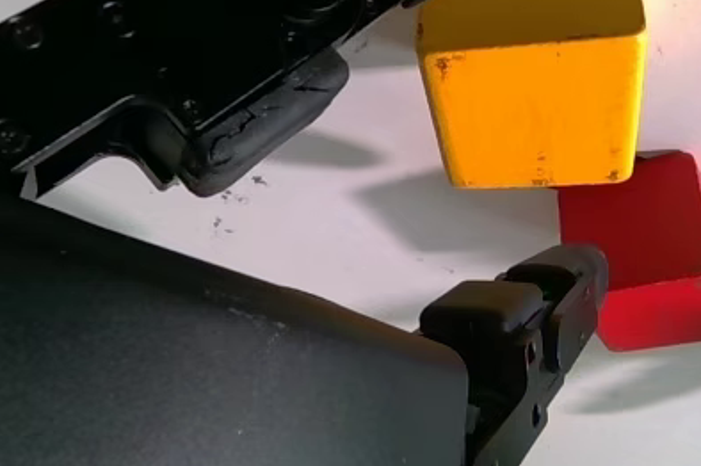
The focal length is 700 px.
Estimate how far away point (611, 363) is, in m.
0.360
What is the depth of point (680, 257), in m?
0.208
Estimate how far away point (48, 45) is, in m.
0.075
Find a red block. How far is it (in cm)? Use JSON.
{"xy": [650, 223], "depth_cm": 21.9}
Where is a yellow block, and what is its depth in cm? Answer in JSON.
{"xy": [531, 38], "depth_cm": 14.1}
